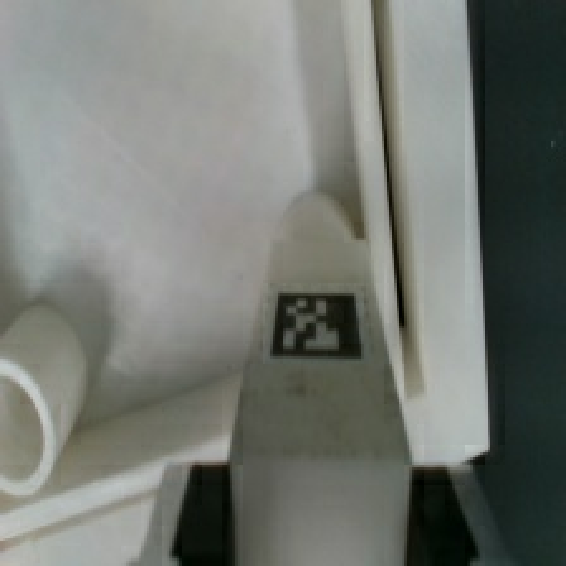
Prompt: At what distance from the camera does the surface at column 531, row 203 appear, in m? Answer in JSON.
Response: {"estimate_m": 0.151}

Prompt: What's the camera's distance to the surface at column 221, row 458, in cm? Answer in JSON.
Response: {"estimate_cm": 14.8}

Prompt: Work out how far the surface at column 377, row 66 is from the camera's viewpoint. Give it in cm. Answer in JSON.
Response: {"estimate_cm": 12.4}

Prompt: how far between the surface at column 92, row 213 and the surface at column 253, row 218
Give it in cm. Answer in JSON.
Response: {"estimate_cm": 6.3}

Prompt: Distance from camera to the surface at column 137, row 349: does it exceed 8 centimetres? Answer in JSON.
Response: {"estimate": true}

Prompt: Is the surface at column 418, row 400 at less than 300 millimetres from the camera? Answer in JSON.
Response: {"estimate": true}

